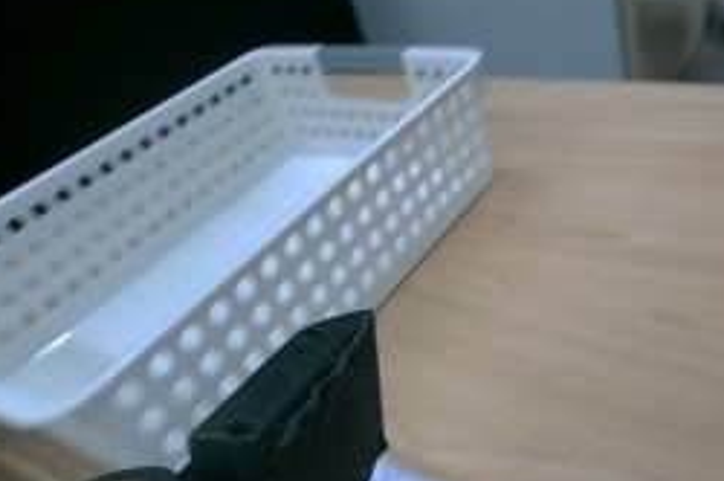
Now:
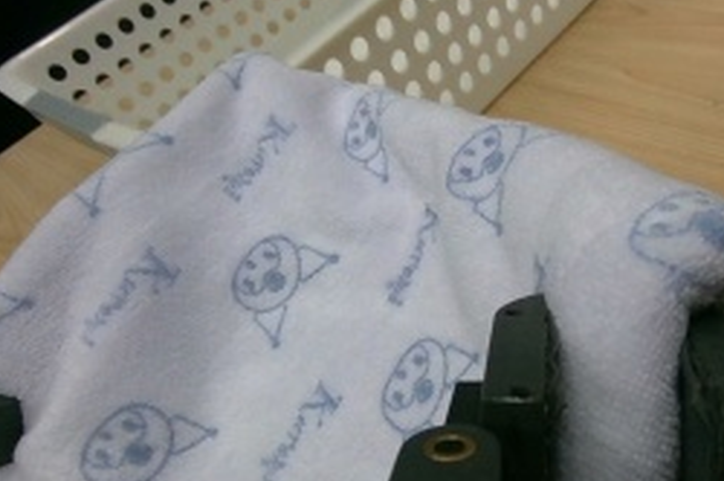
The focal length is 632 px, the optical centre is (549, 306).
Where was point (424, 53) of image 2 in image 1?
[309, 280]
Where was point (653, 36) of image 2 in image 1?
[521, 245]
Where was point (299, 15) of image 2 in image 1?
[179, 214]
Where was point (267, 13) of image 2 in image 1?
[146, 214]
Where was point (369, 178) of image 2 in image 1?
hidden
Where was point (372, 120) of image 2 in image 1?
hidden
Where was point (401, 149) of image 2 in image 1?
hidden
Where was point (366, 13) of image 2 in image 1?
[252, 256]
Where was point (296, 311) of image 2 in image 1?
out of view
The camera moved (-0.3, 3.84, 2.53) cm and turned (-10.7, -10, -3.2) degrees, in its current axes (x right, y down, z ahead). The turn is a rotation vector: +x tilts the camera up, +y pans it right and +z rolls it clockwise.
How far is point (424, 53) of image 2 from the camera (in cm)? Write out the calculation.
In image 1: (309, 280)
Lens distortion: small
Corrected for the turn = (309, 280) rotated by (10.7, 10, 3.2) degrees = (429, 153)
Disparity in y = 153 − 53 = 100 px
Pixels from centre = 153 − 306 = -153 px
Depth = (focal length × move down − pixels from centre × move ahead) ÷ disparity = (632 × 3.84 − (-153) × 2.53) ÷ 100 = (2426.88 − (-387.09)) ÷ 100 = 2813.97 ÷ 100 = 28.1 cm
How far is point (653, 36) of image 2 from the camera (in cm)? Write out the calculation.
In image 1: (521, 245)
Lens distortion: small
Corrected for the turn = (521, 245) rotated by (10.7, 10, 3.2) degrees = (640, 123)
Disparity in y = 123 − 36 = 87 px
Pixels from centre = 123 − 306 = -183 px
Depth = (focal length × move down − pixels from centre × move ahead) ÷ disparity = (632 × 3.84 − (-183) × 2.53) ÷ 87 = (2426.88 − (-462.99)) ÷ 87 = 2889.87 ÷ 87 = 33.2 cm
